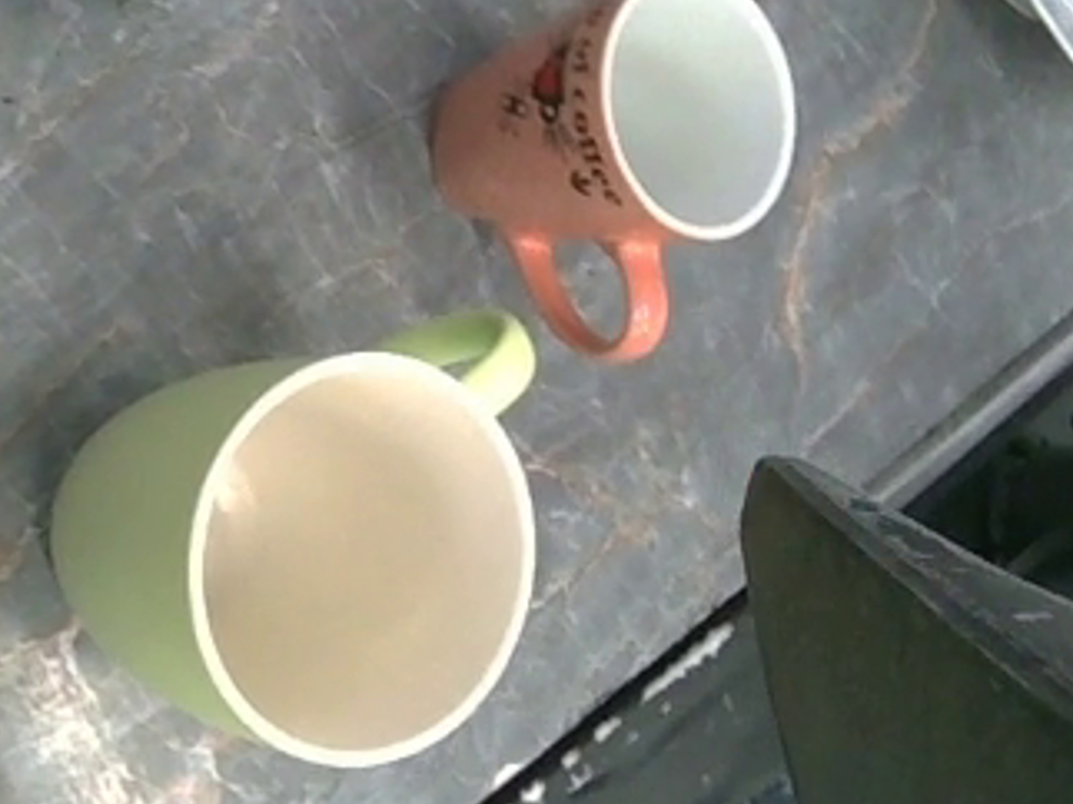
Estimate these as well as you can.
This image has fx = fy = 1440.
If the image were flipped left-to-right, on which side of the light-green mug @ 287,516 would the salmon-pink mug @ 609,141 be, left or right?
Options: left | right
left
Splitting the image with a vertical line between the light-green mug @ 287,516 and the salmon-pink mug @ 609,141, is the salmon-pink mug @ 609,141 in the left or right part?
Options: left | right
right
